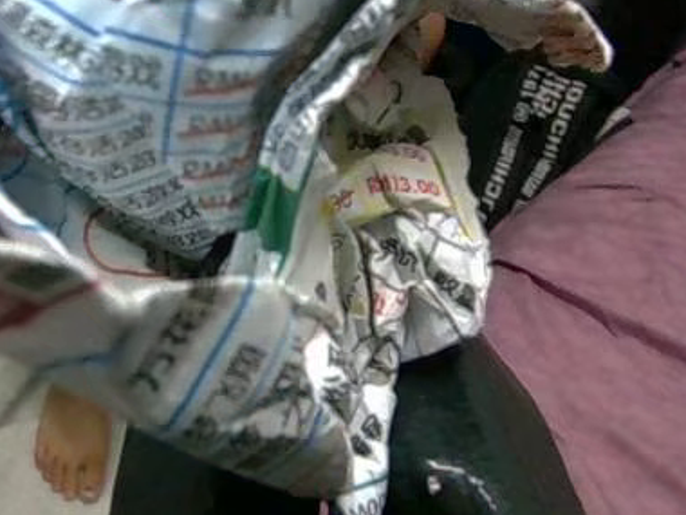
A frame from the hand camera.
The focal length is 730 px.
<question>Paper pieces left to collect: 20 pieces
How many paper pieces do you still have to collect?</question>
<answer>I still have 20 pieces of paper to collect.</answer>
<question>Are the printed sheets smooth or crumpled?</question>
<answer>Crumpled</answer>
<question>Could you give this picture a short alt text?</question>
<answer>A close-up of wrinkled printed sheets beside purple cloth, with a bare foot at the lower left.</answer>
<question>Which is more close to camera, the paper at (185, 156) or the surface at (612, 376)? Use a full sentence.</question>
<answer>Between the paper at (185, 156) and the surface at (612, 376), the one more in the foreground is the paper at (185, 156).</answer>
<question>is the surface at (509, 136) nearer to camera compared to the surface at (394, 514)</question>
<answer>no</answer>
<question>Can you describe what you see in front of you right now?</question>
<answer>Crumpled printed sheets with dark characters, blue lines and some red print fill much of the view. Purple fabric is on the right, and a bare foot rests on a pale floor at the lower left. Dark material, some of it with white lettering, lies behind and below the sheets.</answer>
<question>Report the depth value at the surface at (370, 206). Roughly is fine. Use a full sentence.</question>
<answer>The distance between the lens and the surface at (370, 206) is 66 mm.</answer>
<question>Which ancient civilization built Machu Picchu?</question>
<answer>Machu Picchu was built by the Inca in the 15th century.</answer>
